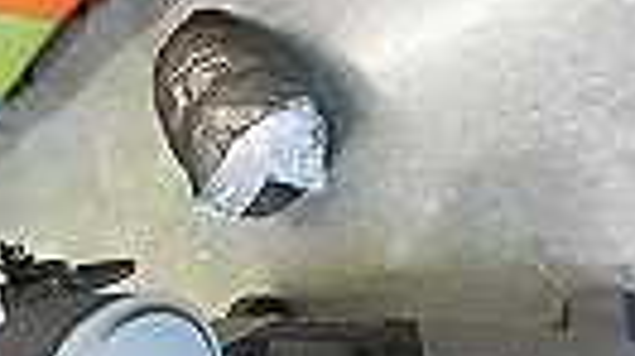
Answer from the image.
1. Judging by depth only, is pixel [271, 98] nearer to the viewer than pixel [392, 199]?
Yes
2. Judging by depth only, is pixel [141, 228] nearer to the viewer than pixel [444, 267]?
No
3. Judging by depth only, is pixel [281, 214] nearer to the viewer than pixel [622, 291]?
No
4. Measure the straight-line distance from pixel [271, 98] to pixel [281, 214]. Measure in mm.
311 millimeters
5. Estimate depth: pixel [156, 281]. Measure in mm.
1172 millimeters
